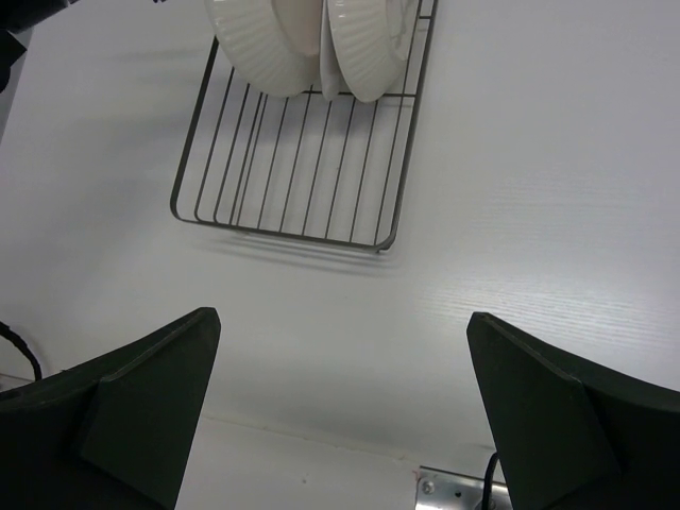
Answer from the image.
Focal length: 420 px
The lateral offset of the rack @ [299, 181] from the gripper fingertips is 56mm to the left.
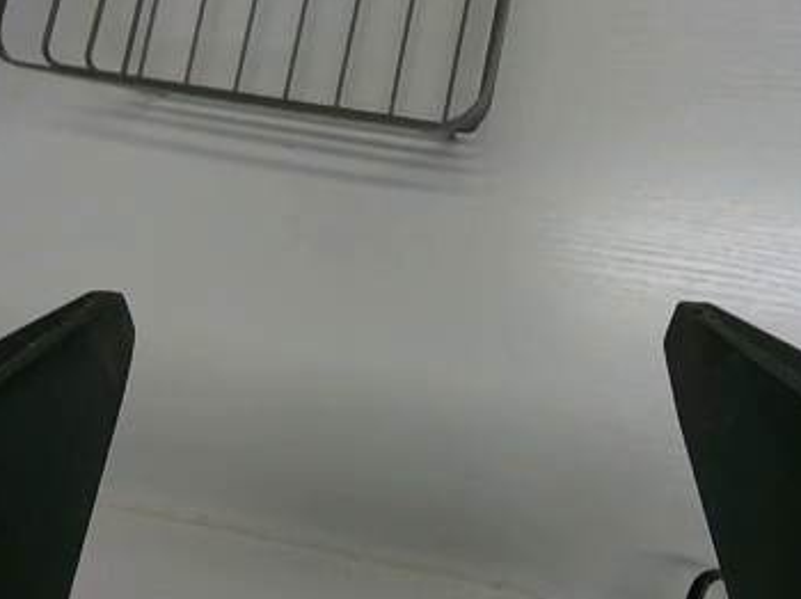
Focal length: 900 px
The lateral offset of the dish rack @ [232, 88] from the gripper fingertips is 95mm to the left.
